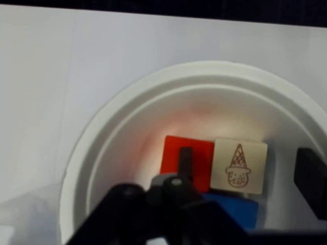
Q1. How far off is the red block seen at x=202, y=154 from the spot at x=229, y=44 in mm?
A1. 93 millimetres.

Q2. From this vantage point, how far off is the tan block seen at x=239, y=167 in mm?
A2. 179 millimetres.

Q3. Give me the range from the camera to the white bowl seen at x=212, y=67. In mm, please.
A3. 169 millimetres.

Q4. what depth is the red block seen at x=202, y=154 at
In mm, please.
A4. 182 millimetres.

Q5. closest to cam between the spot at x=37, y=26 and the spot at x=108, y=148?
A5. The spot at x=108, y=148.

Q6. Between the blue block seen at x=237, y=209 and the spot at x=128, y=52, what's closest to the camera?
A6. The blue block seen at x=237, y=209.

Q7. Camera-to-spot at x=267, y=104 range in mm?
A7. 168 millimetres.

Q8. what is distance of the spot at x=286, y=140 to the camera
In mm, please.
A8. 172 millimetres.

